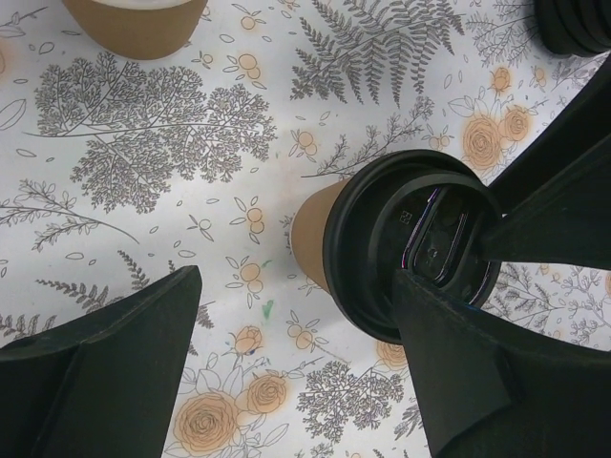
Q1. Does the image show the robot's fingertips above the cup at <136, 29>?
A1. No.

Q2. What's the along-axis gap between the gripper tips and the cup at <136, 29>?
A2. The forward distance from the fingertips along the gripper's axis to the cup at <136, 29> is 0.085 m.

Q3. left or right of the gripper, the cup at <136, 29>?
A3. To reach the cup at <136, 29>, the hand has to go left.

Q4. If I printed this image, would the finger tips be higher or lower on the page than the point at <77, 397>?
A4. The finger tips are higher in the image.

